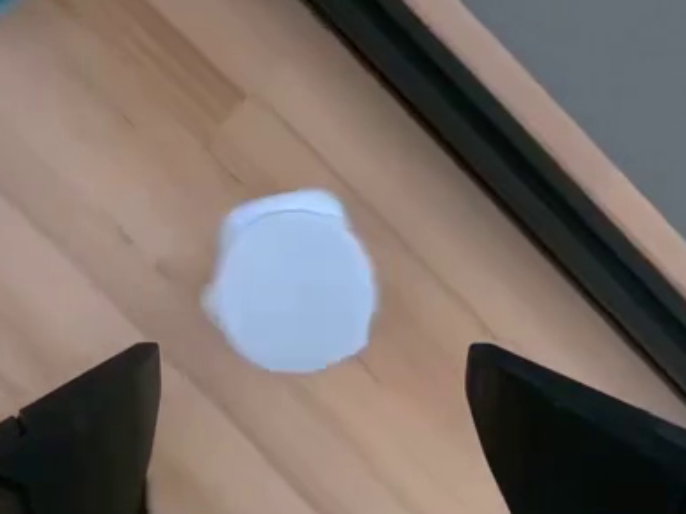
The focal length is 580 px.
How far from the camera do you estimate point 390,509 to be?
228 millimetres

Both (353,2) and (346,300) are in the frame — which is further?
(353,2)

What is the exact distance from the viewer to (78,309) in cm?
21.3

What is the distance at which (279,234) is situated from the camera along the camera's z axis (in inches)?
5.35

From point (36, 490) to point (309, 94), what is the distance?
0.597ft

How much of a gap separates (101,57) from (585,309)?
206 millimetres

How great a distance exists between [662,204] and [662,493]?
0.205 m

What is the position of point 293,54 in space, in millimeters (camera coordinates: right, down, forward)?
(-19, -76, 215)

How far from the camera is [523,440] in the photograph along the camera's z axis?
9.1cm

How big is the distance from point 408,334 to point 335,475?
63 mm

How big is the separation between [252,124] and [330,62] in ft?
0.121

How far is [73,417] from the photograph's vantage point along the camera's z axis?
0.069m

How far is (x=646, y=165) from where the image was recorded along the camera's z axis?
24.0cm

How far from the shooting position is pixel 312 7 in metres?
0.214

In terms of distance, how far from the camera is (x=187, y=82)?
21.2cm

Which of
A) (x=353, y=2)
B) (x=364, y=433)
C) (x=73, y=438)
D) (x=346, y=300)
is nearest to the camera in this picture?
(x=73, y=438)

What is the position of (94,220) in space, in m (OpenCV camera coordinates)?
(-0.096, -0.014, 0.211)

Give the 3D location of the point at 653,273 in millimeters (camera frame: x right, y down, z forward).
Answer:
(106, 6, 215)

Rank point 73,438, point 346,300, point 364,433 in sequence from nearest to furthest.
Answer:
1. point 73,438
2. point 346,300
3. point 364,433

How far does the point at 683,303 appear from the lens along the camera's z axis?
218mm

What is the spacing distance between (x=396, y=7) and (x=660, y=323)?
0.144 metres

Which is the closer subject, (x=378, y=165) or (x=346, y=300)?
(x=346, y=300)

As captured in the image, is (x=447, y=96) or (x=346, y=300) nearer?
(x=346, y=300)
